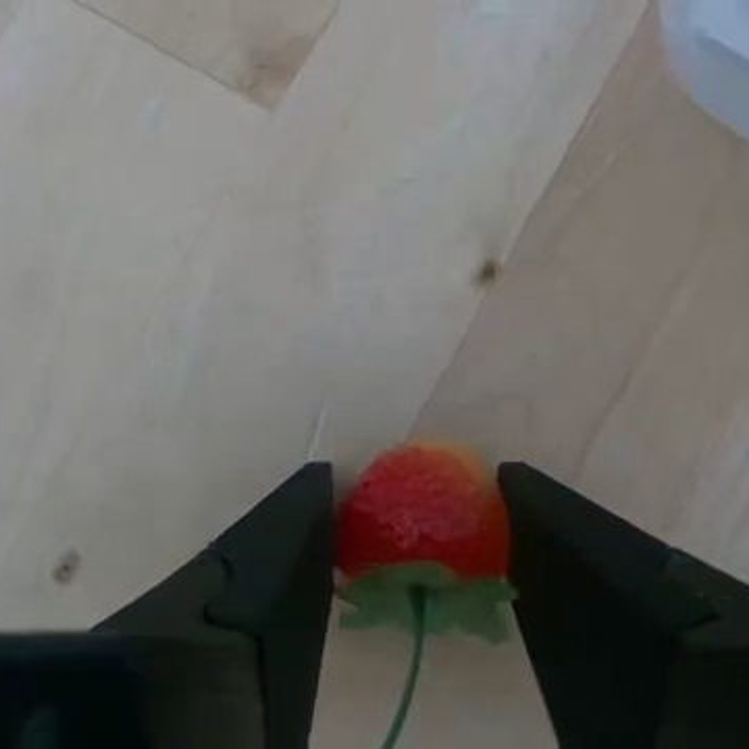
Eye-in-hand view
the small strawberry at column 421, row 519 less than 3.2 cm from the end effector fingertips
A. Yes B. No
A
